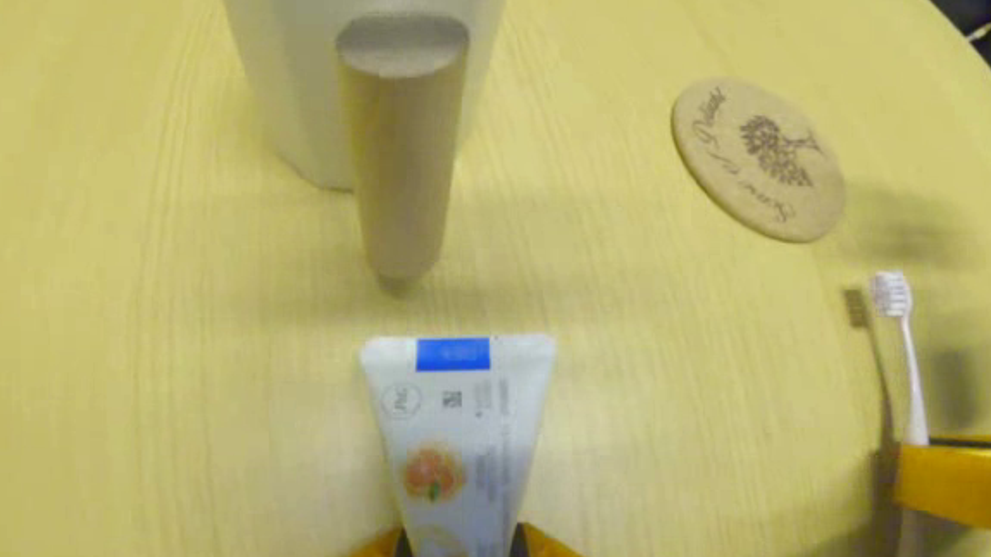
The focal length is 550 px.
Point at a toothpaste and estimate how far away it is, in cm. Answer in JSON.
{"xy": [457, 387], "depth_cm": 15.3}
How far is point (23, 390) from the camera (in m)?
0.145
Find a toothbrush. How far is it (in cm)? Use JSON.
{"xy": [895, 297], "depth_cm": 17.6}
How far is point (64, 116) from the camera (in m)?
0.183
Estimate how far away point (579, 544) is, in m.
0.151
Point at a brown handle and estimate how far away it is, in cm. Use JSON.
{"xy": [404, 50], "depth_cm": 8.1}
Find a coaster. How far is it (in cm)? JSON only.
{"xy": [748, 145], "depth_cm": 20.7}
